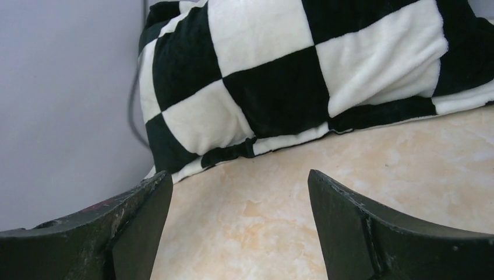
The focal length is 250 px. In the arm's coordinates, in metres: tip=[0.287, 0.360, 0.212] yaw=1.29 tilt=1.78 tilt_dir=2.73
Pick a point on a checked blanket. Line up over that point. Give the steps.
Checked blanket: pixel (280, 87)
Where the gripper would land: below the image
Gap right in the image ≈ 0.020 m
Gap up in the image ≈ 0.255 m
Image right, in the arm's axes = (cos(yaw), sin(yaw)) = (cos(1.29), sin(1.29)) = (0.277, 0.961)
Image up, in the arm's axes = (-sin(yaw), cos(yaw)) = (-0.961, 0.277)
Move = gap right * image right + gap up * image up = 0.020 * (0.277, 0.961) + 0.255 * (-0.961, 0.277) = (-0.240, 0.090) m
Target = tip + move = (0.287, 0.360) + (-0.240, 0.090) = (0.047, 0.450) m
Distance to move = sqrt((-0.240)^2 + 0.090^2) = 0.256 m
Lined up to begin with (within 0.02 m)? 0.256 >= 0.02, so no
